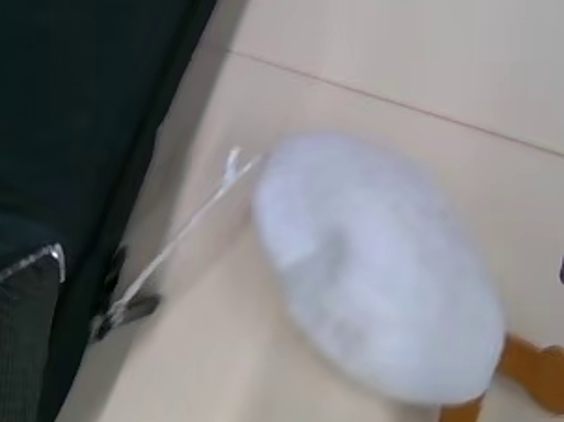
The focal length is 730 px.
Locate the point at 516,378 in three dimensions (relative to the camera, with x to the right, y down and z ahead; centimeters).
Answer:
(7.3, 5.2, 23.0)

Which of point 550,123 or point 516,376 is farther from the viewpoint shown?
point 550,123

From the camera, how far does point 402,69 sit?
0.995 feet

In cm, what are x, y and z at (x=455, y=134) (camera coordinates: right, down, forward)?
(6.7, -3.0, 28.9)

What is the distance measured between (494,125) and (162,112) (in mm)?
132

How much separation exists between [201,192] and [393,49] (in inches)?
4.19

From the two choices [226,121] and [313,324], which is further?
[226,121]

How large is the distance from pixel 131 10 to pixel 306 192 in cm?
9.6

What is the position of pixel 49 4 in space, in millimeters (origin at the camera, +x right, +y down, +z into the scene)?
(-81, -72, 252)

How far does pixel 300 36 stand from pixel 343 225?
4.70 inches

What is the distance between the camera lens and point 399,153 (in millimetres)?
281

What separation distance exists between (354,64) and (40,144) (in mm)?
137

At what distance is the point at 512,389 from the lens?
0.234 m

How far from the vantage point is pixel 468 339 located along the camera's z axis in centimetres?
21.0

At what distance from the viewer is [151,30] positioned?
0.255m

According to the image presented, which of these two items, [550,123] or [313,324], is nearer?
[313,324]

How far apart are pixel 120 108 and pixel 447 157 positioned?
12.6 cm

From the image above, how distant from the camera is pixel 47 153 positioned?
22.1 cm

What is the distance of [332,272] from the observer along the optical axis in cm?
21.4

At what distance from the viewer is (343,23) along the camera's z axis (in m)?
0.313

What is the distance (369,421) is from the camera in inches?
8.96
